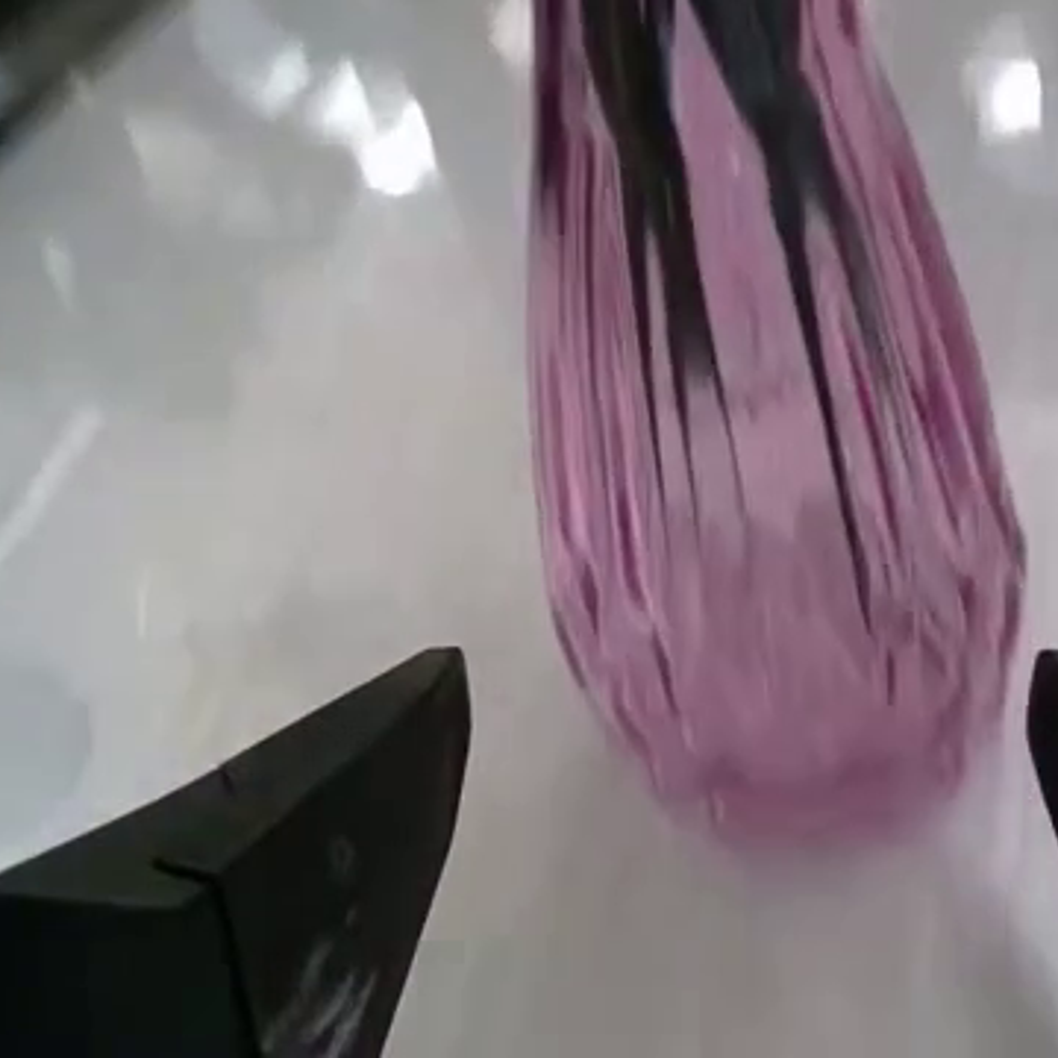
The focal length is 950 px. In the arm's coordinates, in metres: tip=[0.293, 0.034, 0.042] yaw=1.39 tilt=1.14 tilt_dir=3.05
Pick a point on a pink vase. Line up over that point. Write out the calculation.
Pink vase: pixel (780, 195)
Going straight down, the gripper lands at: (796, 888)
Gap right in the image ≈ 0.010 m
Gap up in the image ≈ 0.048 m
Image right, in the arm's axes = (cos(yaw), sin(yaw)) = (cos(1.39), sin(1.39)) = (0.180, 0.984)
Image up, in the arm's axes = (-sin(yaw), cos(yaw)) = (-0.984, 0.180)
Move = gap right * image right + gap up * image up = 0.010 * (0.180, 0.984) + 0.048 * (-0.984, 0.180) = (-0.045, 0.018) m
Target = tip + move = (0.293, 0.034) + (-0.045, 0.018) = (0.248, 0.052) m
Length of the move = sqrt((-0.045)^2 + 0.018^2) = 0.048 m
Lined up before moving (within 0.02 m)? 0.048 >= 0.02, so no
